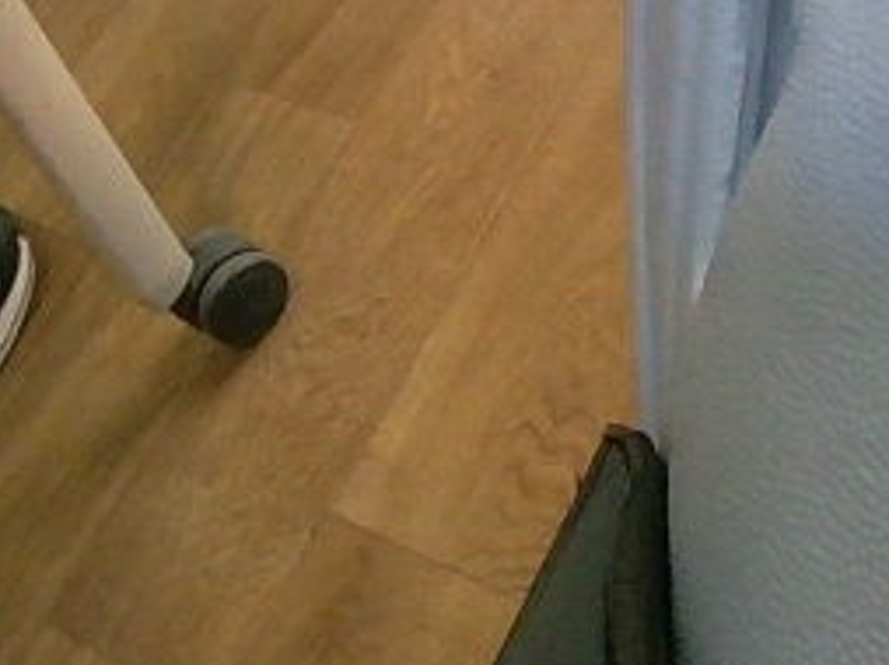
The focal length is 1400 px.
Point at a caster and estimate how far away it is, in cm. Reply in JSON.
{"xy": [232, 299], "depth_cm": 68.4}
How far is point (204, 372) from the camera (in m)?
0.721
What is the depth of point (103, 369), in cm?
74.6
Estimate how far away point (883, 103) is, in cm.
6.6
